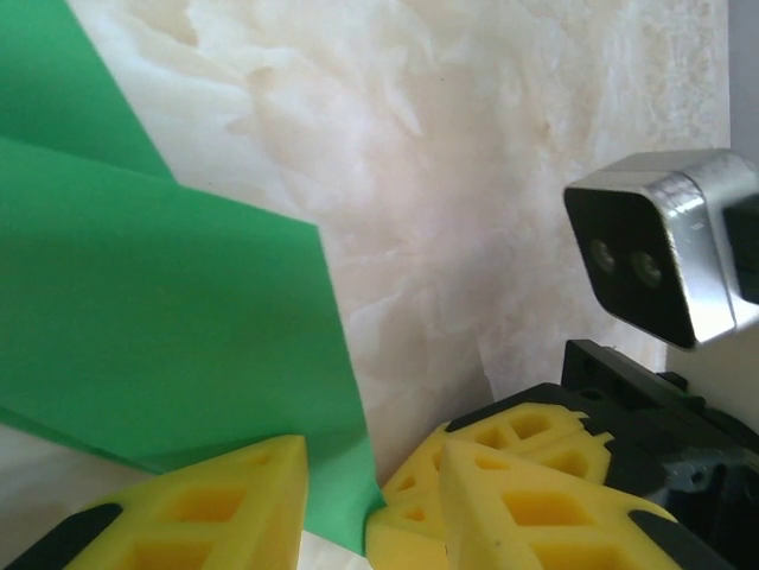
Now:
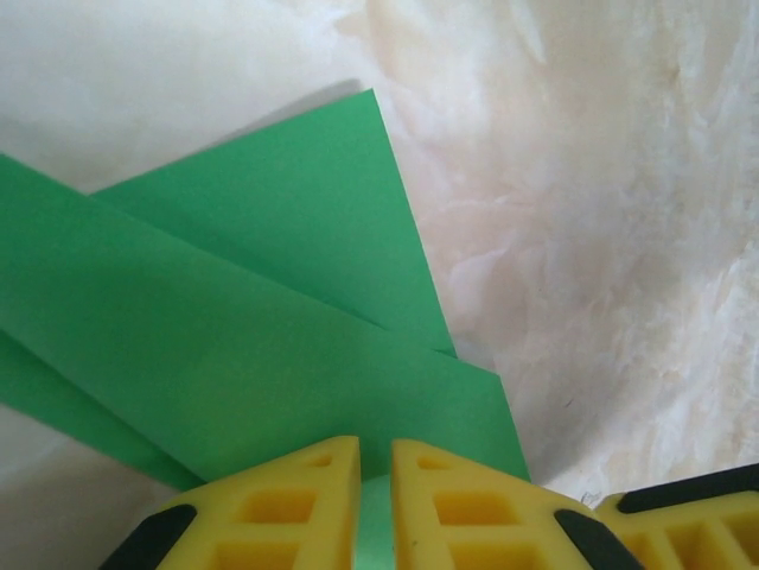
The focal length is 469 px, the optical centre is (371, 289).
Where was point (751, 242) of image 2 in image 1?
hidden
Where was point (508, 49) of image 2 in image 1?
[386, 128]
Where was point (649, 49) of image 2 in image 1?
[519, 112]
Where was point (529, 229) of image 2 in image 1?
[420, 274]
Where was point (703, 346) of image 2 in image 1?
hidden
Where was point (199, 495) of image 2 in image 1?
on the gripper
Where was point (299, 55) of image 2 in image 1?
[196, 155]
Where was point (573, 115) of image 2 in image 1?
[453, 174]
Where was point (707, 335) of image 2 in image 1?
hidden
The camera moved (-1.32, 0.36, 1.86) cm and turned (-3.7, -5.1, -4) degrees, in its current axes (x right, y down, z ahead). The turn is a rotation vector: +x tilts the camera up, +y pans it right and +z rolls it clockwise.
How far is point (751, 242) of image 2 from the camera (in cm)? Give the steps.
In image 1: hidden, so can't triangulate
Depth by eye ≈ 24.2 cm
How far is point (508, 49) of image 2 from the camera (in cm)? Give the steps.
In image 1: (386, 128)
Lens distortion: small
Corrected for the turn = (386, 128) rotated by (3.7, 5.1, 4) degrees = (442, 95)
Disparity in x = 442 − 508 = -66 px
Pixels from centre = 442 − 371 = 71 px
Depth = (focal length × move right − pixels from centre × move ahead) / disparity = (469 × (-1.32) − 71 × 1.86) / (-66) = (-619.08 − 132.06) / (-66) = -751.14 / (-66) = 11.4 cm
